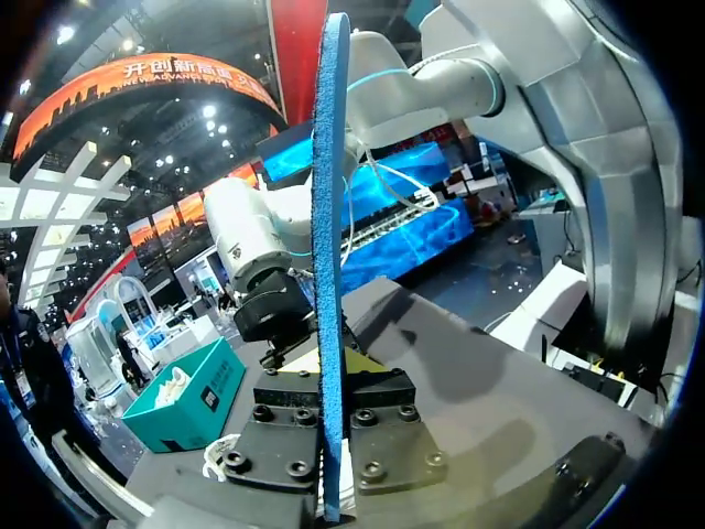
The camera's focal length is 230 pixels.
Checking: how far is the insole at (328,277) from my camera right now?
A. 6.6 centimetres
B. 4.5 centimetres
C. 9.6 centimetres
A
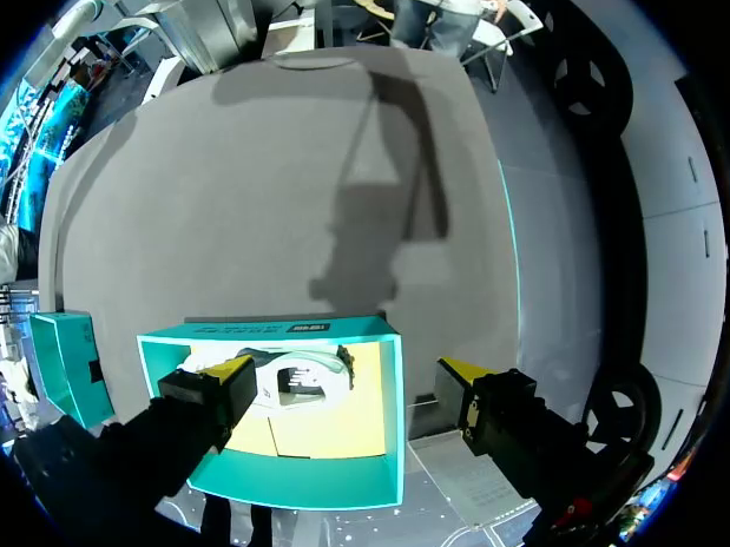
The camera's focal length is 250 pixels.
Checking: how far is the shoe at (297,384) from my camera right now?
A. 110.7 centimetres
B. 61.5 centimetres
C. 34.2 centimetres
C
